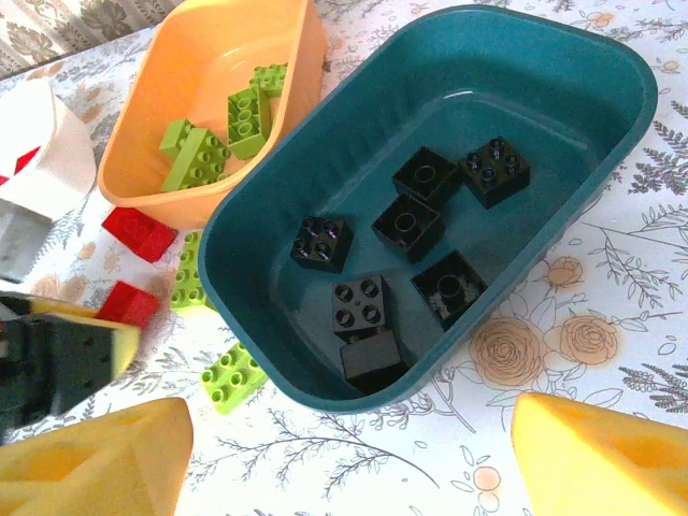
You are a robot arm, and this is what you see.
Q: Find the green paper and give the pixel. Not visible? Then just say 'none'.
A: none
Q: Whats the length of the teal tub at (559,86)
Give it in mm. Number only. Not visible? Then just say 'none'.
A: 246
